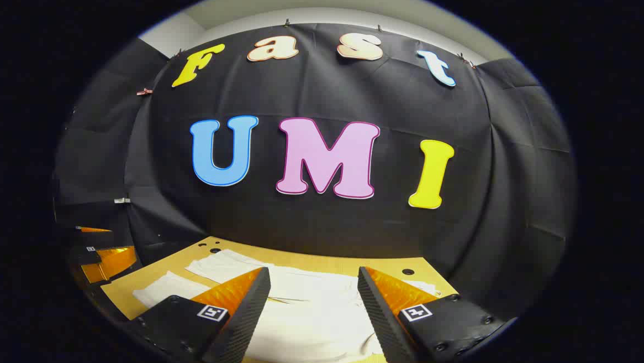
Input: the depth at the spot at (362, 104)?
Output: ~55.6 centimetres
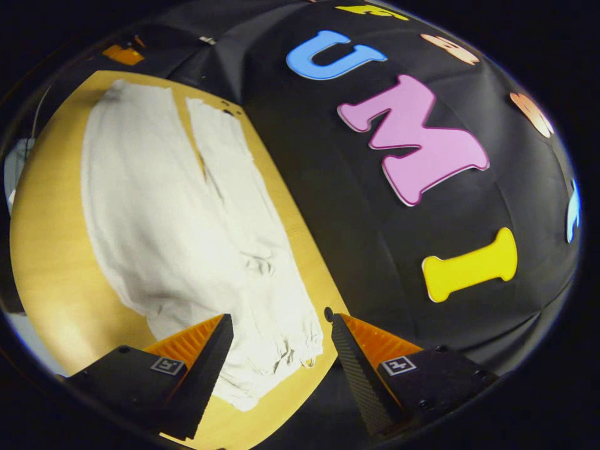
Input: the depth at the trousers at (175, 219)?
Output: ~27.5 centimetres
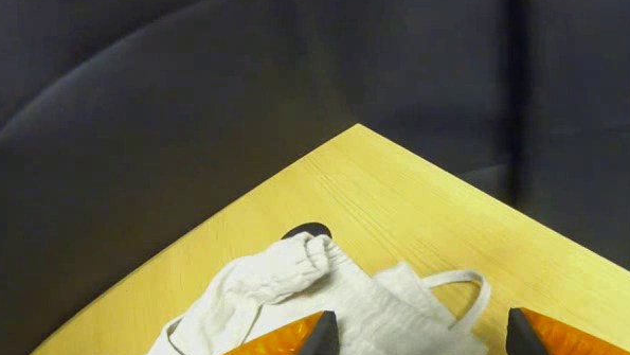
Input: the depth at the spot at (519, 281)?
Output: ~20.7 centimetres
